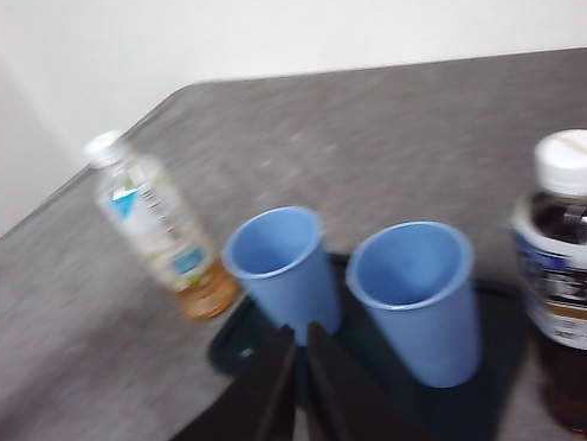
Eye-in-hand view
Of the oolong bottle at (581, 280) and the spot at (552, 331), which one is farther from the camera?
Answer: The spot at (552, 331) is deeper.
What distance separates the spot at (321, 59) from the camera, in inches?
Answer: Depth: 35.7 in.
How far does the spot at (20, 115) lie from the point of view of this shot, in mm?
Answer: It's about 1182 mm away.
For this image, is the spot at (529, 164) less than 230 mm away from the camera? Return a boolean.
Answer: False
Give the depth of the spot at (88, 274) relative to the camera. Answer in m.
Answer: Depth: 0.702 m.
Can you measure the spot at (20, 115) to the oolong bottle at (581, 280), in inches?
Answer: It comes to 47.9 in.
